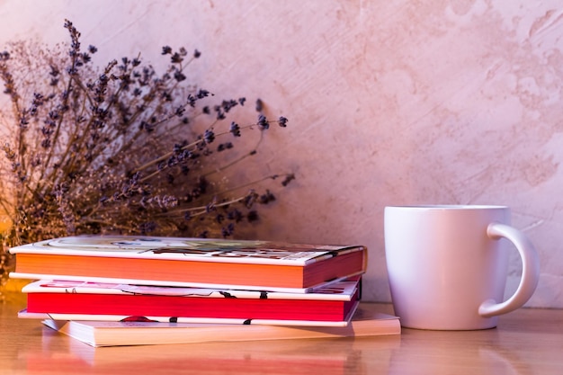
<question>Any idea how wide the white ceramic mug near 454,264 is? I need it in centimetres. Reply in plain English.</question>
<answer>The real-world width of the white ceramic mug near 454,264 is close to 10.8 centimetres.</answer>
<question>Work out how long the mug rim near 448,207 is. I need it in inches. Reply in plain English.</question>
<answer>The span of the mug rim near 448,207 along its longest direction is 3.6 inches.</answer>
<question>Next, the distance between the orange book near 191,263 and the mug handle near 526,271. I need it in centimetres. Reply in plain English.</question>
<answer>The mug handle near 526,271 lies at a distance from the orange book near 191,263 of about 22.9 centimetres.</answer>
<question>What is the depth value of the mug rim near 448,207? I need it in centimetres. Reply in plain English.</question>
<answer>Seen from the camera, the mug rim near 448,207 lies at a depth of 86.2 centimetres.</answer>
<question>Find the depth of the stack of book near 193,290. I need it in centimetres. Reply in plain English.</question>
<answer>The stack of book near 193,290 sits 75.3 centimetres from the camera.</answer>
